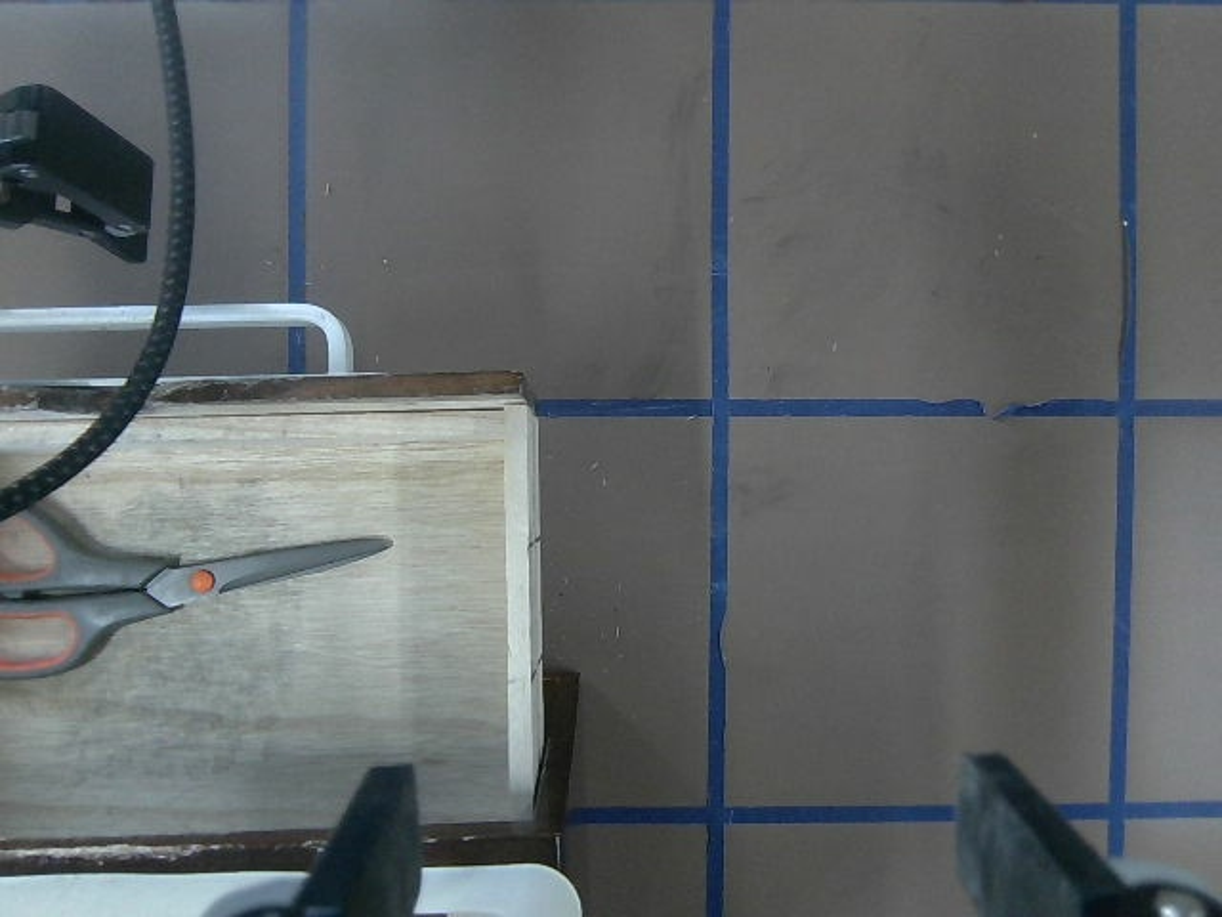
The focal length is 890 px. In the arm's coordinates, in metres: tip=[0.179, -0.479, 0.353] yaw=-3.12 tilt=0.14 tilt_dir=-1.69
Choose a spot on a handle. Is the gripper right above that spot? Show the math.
Handle: at (48, 635)
Going straight down, the gripper lands at: (630, 586)
Error right in the image ≈ -0.253 m
Error up in the image ≈ -0.004 m
Image right, in the arm's axes = (cos(yaw), sin(yaw)) = (cos(-3.12), sin(-3.12)) = (-1.000, -0.022)
Image up, in the arm's axes = (-sin(yaw), cos(yaw)) = (0.022, -1.000)
Move = error right * image right + error up * image up = -0.253 * (-1.000, -0.022) + (-0.004) * (0.022, -1.000) = (0.253, 0.010) m
Target = tip + move = (0.179, -0.479) + (0.253, 0.010) = (0.432, -0.469) m
Length of the move = sqrt(0.253^2 + 0.010^2) = 0.253 m
Lined up (within 0.02 m)? 0.253 >= 0.02, so no
